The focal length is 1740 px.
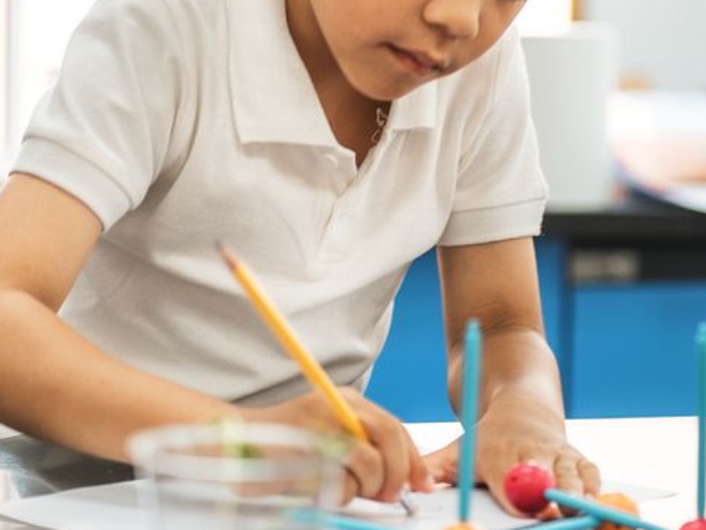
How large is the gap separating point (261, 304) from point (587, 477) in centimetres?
33

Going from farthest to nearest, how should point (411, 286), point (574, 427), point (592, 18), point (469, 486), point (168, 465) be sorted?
point (592, 18) > point (411, 286) > point (574, 427) > point (469, 486) > point (168, 465)

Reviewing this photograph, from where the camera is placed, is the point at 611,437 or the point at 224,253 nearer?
the point at 224,253

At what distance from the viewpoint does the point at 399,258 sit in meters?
1.29

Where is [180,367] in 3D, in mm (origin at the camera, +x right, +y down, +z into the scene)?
(-121, 72, 1231)

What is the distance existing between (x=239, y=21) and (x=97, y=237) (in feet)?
0.64

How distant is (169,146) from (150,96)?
0.05 m

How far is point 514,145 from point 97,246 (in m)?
0.34

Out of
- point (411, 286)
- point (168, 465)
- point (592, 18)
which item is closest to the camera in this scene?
point (168, 465)

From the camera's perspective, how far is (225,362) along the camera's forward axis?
1.23 metres

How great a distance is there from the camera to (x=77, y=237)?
111cm

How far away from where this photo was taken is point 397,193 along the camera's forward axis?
130 cm

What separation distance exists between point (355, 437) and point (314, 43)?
1.55 ft

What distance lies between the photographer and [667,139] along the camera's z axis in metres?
2.68

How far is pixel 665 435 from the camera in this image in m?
1.18

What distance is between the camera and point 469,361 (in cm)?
75

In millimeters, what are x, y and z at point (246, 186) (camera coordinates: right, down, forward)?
(-75, -55, 1228)

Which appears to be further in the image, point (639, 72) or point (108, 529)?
point (639, 72)

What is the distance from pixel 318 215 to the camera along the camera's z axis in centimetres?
126

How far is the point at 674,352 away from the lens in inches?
94.9

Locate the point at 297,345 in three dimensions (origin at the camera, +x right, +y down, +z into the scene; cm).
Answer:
(-2, 4, 78)

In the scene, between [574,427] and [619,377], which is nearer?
[574,427]

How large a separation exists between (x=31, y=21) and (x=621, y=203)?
4.57ft
